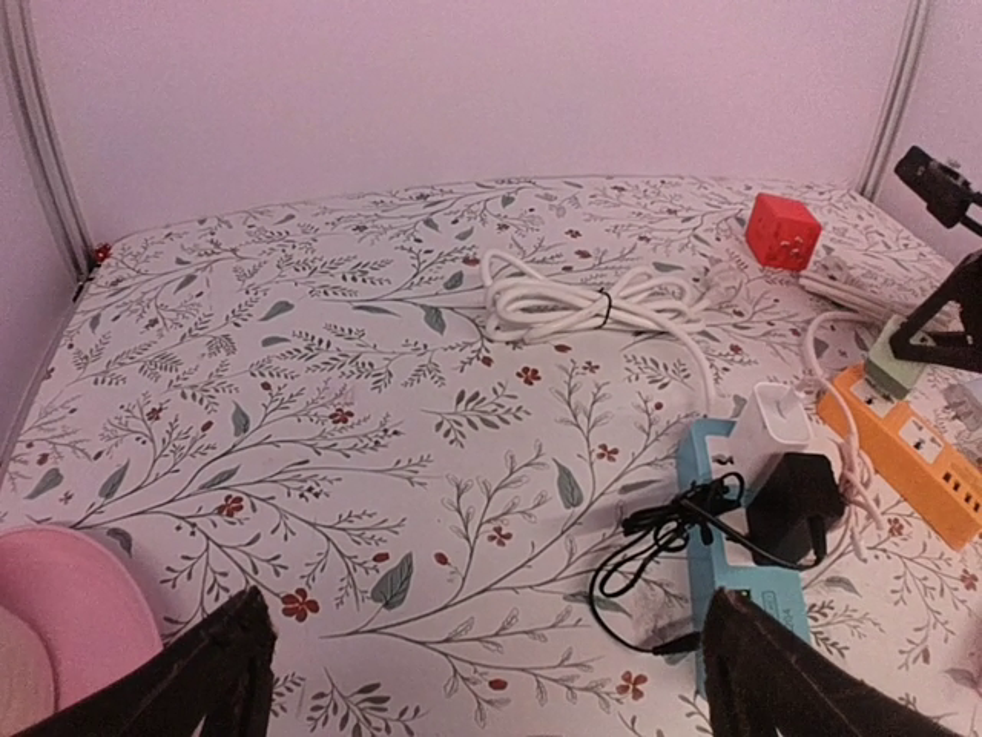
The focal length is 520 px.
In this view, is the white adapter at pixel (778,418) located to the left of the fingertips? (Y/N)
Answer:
N
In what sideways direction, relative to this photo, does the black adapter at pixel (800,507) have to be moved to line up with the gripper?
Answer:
left
